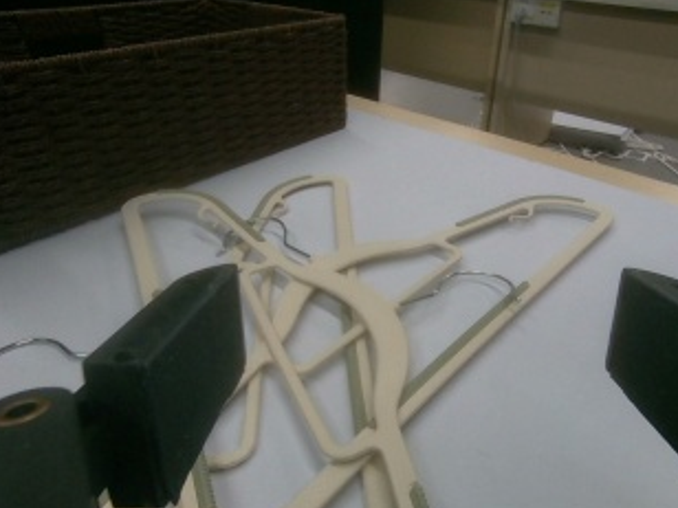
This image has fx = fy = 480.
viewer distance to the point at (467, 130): 61.1 centimetres
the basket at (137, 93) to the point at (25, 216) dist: 12.2 centimetres
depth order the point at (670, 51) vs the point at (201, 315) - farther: the point at (670, 51)
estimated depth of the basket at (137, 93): 38.7 centimetres
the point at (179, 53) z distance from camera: 39.8 centimetres
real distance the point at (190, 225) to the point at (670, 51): 154.3 centimetres
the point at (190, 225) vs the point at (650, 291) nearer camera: the point at (650, 291)
